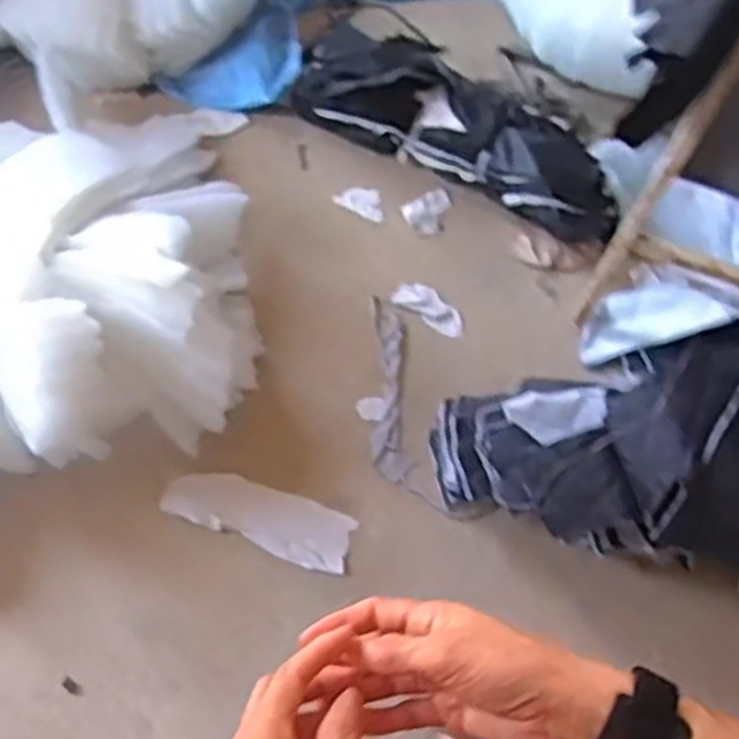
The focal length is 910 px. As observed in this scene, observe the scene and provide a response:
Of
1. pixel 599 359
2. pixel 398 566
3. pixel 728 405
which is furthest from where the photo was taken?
pixel 599 359

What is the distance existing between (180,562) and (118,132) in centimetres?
73.6

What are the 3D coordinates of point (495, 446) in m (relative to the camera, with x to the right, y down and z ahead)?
(0.173, 0.116, 1.298)

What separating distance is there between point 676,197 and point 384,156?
0.489m

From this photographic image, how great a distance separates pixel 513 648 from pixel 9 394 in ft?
3.146

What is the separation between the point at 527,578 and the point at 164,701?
57.5 centimetres

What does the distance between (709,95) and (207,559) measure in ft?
2.908

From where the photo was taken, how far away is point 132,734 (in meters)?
1.224

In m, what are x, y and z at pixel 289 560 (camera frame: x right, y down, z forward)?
(-0.124, 0.298, 1.365)

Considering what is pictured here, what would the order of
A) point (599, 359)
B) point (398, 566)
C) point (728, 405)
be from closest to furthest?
point (728, 405), point (398, 566), point (599, 359)

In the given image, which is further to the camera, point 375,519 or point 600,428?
point 375,519

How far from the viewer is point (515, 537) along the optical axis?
1.398 m

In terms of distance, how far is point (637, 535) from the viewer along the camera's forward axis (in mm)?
1250

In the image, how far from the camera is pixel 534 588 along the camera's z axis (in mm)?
1366

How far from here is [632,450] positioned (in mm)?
1198

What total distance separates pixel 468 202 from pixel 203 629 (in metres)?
0.853

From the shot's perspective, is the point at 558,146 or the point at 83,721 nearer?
the point at 83,721

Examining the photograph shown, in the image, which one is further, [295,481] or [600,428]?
[295,481]

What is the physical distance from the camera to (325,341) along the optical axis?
151.5cm

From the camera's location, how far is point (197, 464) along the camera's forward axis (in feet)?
4.641

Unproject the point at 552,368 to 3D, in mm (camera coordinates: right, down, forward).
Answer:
(292, 10, 1532)

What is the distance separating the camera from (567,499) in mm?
1249

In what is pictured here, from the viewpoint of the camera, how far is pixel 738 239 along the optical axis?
159.6cm
